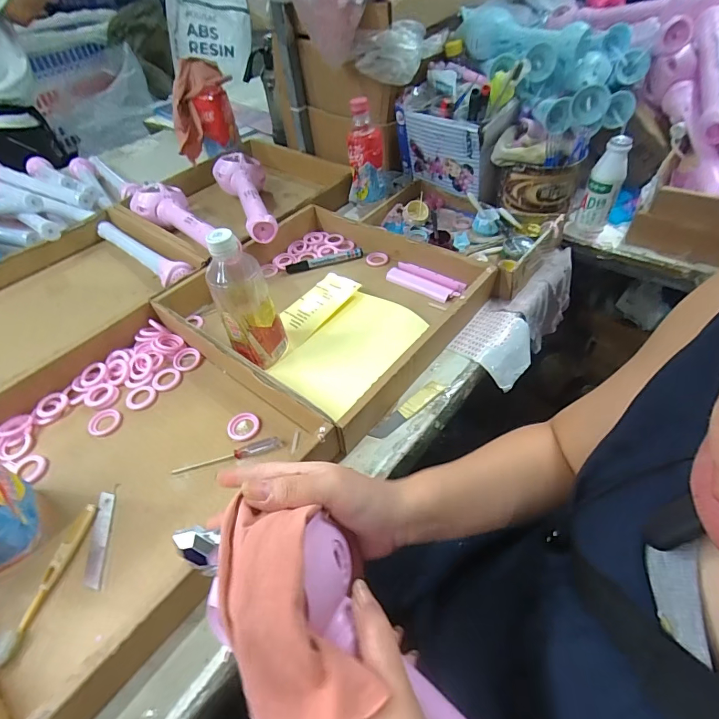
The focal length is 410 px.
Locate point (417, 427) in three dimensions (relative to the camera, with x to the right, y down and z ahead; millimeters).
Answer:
(68, 80, 484)

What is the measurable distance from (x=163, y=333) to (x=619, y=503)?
0.57m

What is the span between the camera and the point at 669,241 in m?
0.64

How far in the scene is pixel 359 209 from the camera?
2.662 feet

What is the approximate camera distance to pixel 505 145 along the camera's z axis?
0.68 meters

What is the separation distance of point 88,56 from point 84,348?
1.66m

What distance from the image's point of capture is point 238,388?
540mm

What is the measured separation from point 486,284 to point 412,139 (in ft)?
1.15

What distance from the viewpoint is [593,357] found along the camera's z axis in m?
0.93

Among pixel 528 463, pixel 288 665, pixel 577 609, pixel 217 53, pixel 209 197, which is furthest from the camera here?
pixel 217 53

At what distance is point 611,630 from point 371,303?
0.47 m

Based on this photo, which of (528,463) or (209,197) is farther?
(209,197)

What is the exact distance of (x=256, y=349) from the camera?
1.736ft

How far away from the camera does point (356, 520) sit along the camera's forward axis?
279mm

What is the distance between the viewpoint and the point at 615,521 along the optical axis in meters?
0.25

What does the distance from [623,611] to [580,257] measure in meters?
0.64

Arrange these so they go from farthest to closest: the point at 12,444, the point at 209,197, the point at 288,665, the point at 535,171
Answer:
the point at 209,197, the point at 535,171, the point at 12,444, the point at 288,665

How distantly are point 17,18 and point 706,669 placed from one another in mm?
1833

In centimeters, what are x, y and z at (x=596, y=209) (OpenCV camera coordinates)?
(39.9, -25.2, 69.0)

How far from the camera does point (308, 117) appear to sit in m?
0.85

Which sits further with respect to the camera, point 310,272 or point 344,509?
point 310,272

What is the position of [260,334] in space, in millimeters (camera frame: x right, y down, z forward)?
(-125, -32, 516)

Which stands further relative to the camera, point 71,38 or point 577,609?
point 71,38
